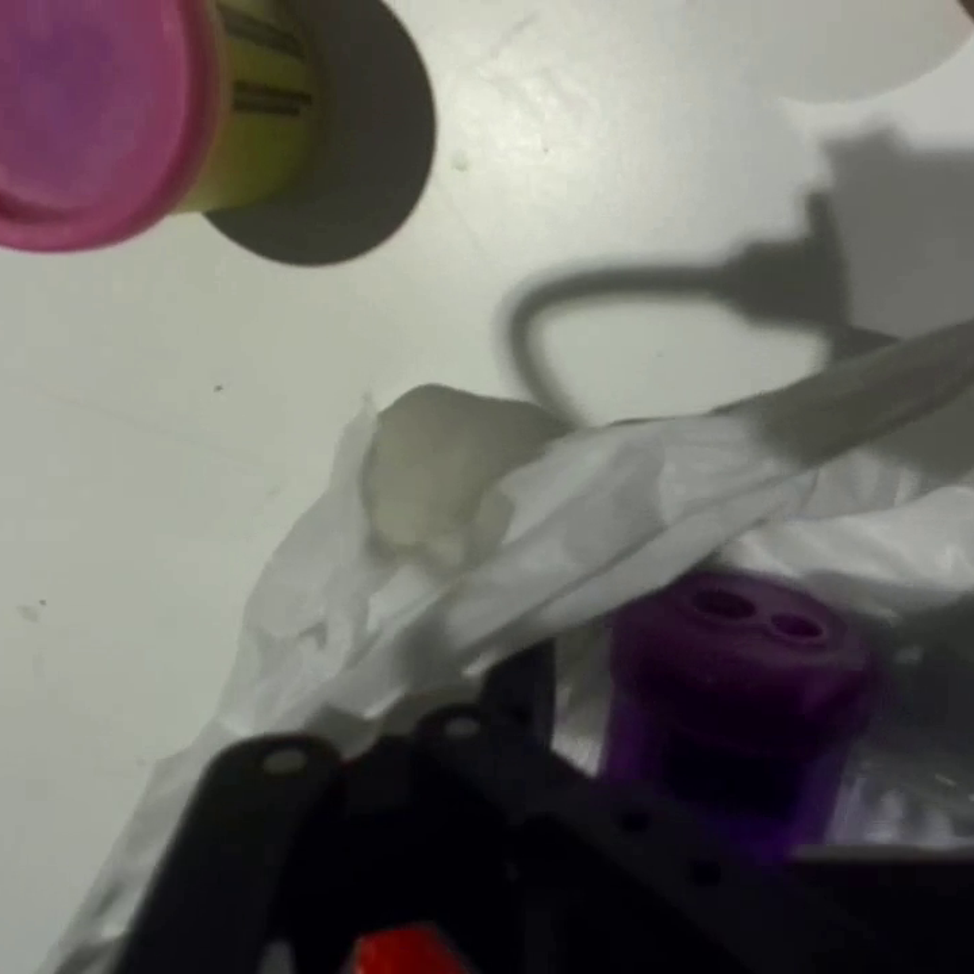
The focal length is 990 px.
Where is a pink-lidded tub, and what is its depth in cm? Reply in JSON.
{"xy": [37, 108], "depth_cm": 13.5}
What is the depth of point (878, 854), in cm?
9.8
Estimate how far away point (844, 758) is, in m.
0.163
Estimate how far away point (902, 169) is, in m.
0.168
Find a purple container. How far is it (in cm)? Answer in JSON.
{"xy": [735, 690], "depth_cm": 15.2}
